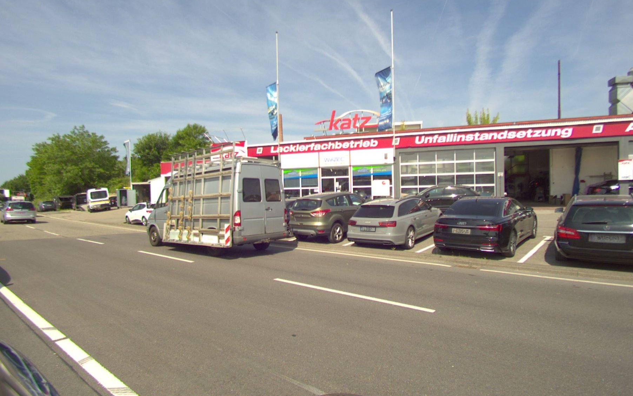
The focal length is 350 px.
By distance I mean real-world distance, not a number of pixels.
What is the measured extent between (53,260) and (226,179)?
5069mm

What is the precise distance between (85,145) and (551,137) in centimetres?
5862

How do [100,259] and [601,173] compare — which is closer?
[100,259]

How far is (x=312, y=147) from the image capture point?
2308cm

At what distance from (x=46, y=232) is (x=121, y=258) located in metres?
13.1

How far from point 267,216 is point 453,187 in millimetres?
13733

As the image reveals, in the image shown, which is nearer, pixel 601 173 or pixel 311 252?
pixel 311 252

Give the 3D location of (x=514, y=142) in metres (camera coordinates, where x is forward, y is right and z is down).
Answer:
(19.77, 10.95, -2.97)

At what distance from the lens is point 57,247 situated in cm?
1178

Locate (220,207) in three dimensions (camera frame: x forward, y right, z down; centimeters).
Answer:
(931, -258, 26)

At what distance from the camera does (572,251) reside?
7751 millimetres

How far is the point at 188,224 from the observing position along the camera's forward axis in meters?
10.1

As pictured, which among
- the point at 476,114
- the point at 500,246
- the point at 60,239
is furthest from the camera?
the point at 476,114

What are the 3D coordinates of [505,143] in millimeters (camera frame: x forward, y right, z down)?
(19891, 10538, -2958)

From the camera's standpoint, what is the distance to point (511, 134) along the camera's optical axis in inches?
779

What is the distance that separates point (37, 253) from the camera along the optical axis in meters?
10.2

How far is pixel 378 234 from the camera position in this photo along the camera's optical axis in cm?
1018

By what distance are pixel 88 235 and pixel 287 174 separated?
513 inches

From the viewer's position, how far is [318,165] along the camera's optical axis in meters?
23.0

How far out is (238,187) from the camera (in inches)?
347

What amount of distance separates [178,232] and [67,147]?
5208 centimetres

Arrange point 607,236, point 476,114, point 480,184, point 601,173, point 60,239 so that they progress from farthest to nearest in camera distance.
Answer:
point 476,114
point 601,173
point 480,184
point 60,239
point 607,236
